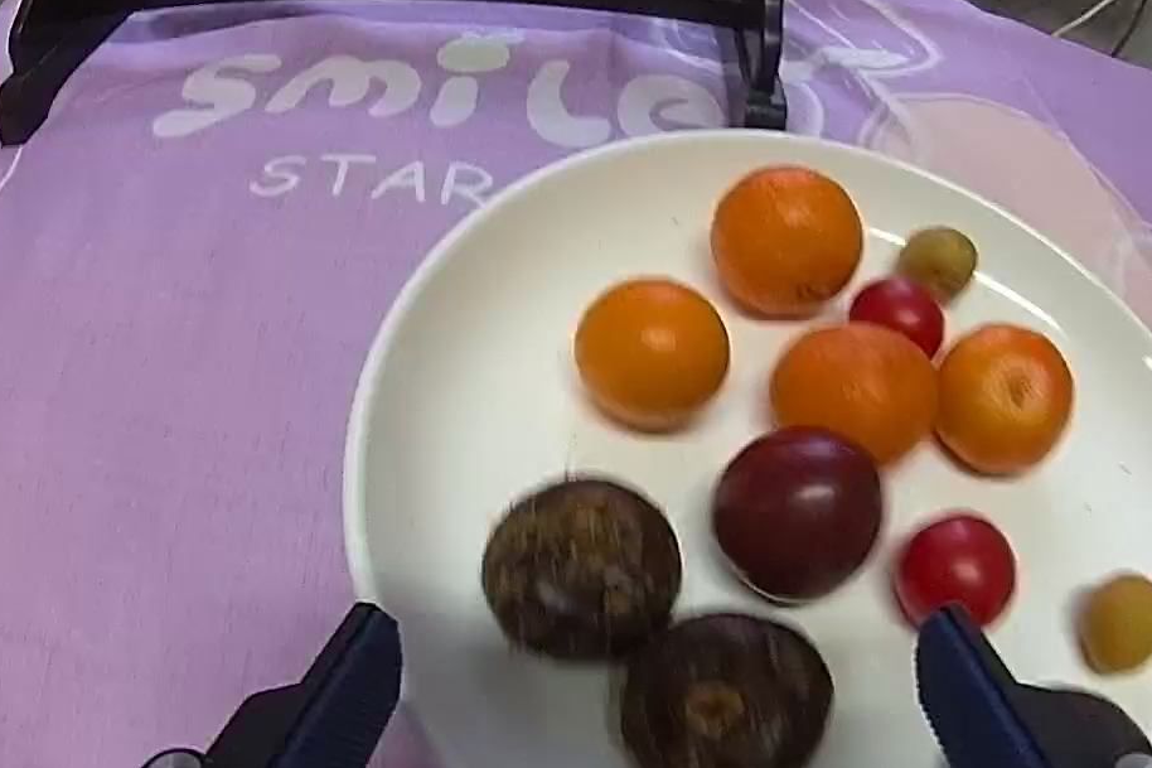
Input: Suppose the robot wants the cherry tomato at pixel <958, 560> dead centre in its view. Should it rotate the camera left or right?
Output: right
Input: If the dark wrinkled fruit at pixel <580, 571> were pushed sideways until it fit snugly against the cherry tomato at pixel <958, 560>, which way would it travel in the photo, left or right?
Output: right
